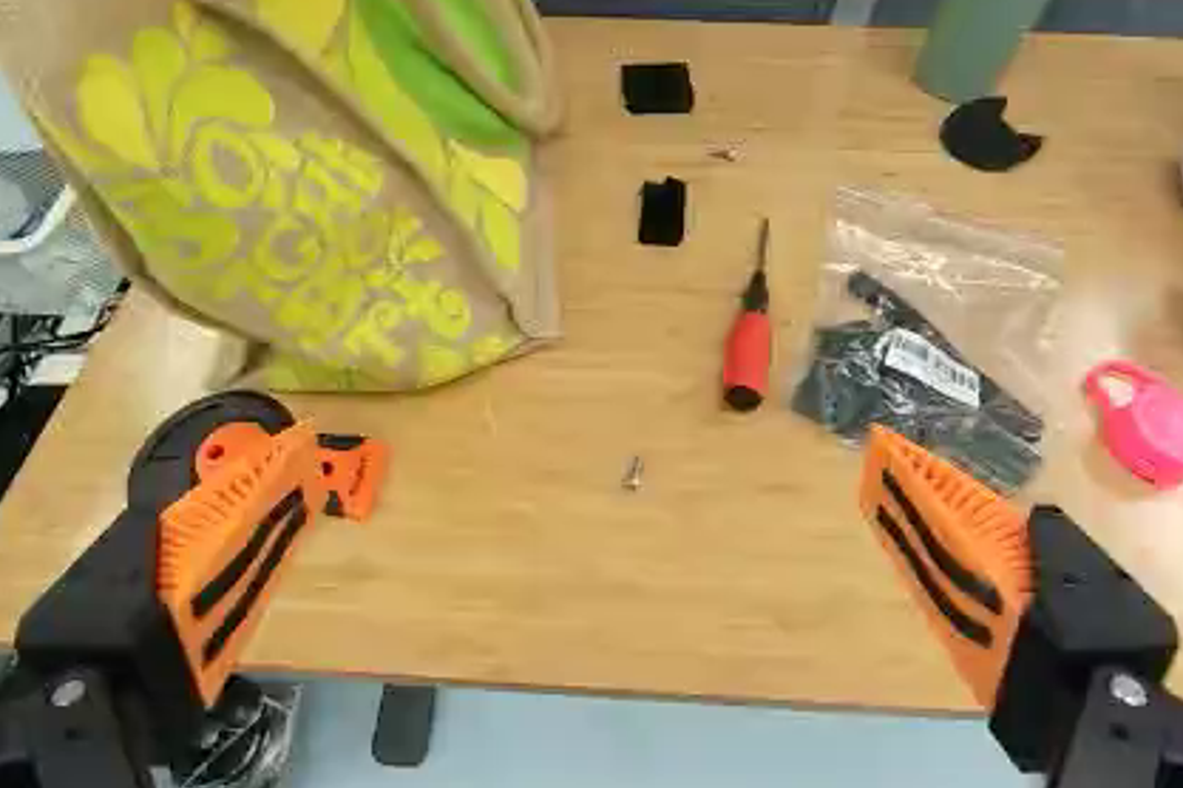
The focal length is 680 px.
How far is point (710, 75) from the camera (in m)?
0.628
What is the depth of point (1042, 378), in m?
0.418
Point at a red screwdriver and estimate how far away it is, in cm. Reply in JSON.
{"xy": [750, 338], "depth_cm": 40.9}
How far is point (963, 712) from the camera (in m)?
0.313
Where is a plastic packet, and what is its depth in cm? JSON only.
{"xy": [934, 304], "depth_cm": 45.2}
